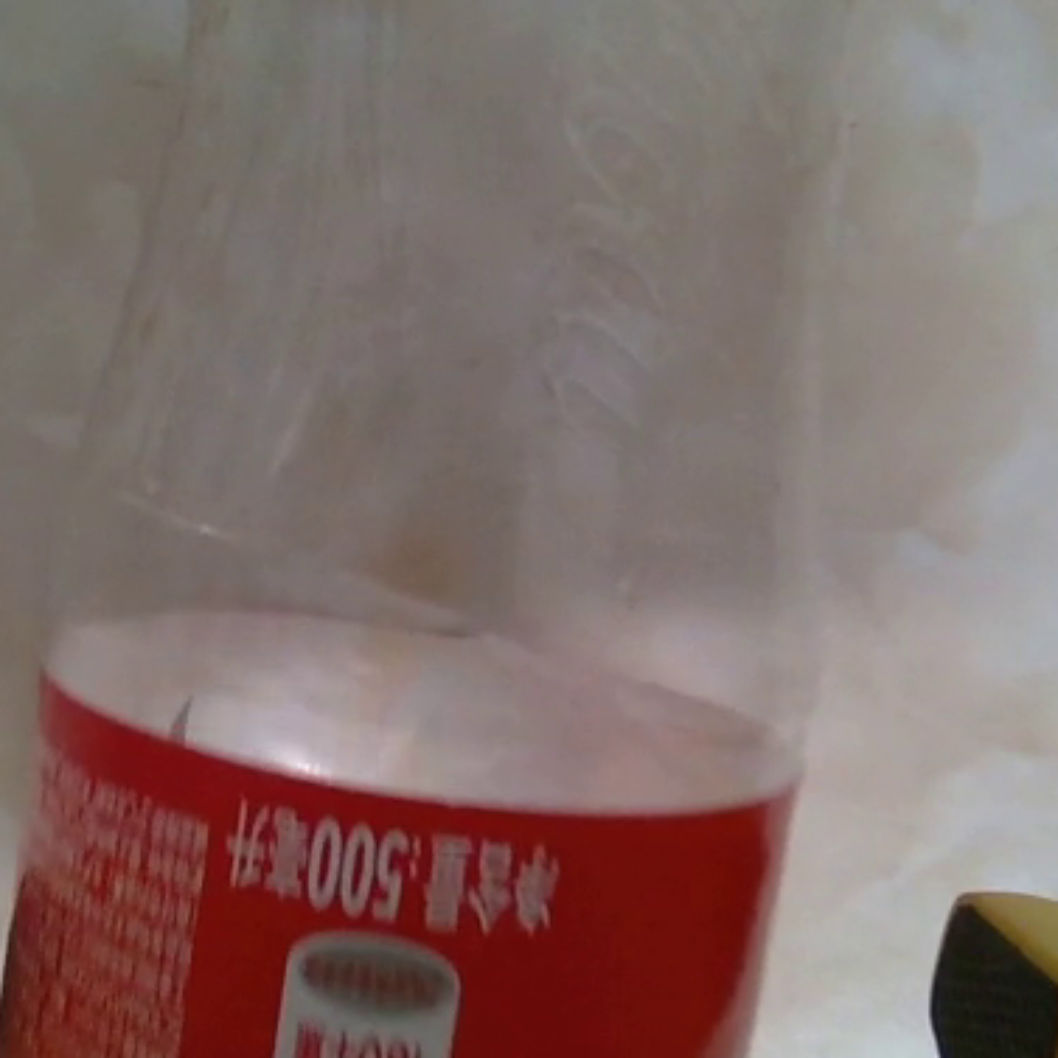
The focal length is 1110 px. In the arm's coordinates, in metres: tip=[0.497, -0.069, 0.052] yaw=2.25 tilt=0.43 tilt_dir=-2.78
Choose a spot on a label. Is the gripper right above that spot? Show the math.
Label: at (287, 989)
Going straight down, the gripper lands at: (456, 939)
Gap right in the picture ≈ -0.014 m
Gap up in the picture ≈ 0.008 m, after correcting for the viewing angle (in raw pixels, the point is below the landing spot)
Picture right, in the arm's axes = (cos(yaw), sin(yaw)) = (cos(2.25), sin(2.25)) = (-0.628, 0.778)
Picture up, in the arm's axes = (-sin(yaw), cos(yaw)) = (-0.778, -0.628)
Move = gap right × picture right + gap up × picture up = -0.014 × (-0.628, 0.778) + 0.008 × (-0.778, -0.628) = (0.003, -0.016) m
New position = tip + move = (0.497, -0.069) + (0.003, -0.016) = (0.500, -0.085) m
Distance to move = √(0.003² + (-0.016)²) = 0.016 m
Lined up (within 0.02 m)? 0.016 < 0.02, so yes
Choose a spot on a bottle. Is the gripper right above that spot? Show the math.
Bottle: at (276, 905)
Going straight down, the gripper lands at: (456, 939)
Gap right in the picture ≈ -0.015 m
Gap up in the picture ≈ 0.013 m
Picture right, in the arm's axes = (cos(yaw), sin(yaw)) = (cos(2.25), sin(2.25)) = (-0.628, 0.778)
Picture up, in the arm's axes = (-sin(yaw), cos(yaw)) = (-0.778, -0.628)
Move = gap right × picture right + gap up × picture up = -0.015 × (-0.628, 0.778) + 0.013 × (-0.778, -0.628) = (-0.001, -0.020) m
New position = tip + move = (0.497, -0.069) + (-0.001, -0.020) = (0.496, -0.089) m
Distance to move = √((-0.001)² + (-0.020)²) = 0.02002 m
Lined up (within 0.02 m)? 0.02002 ≥ 0.02, so no
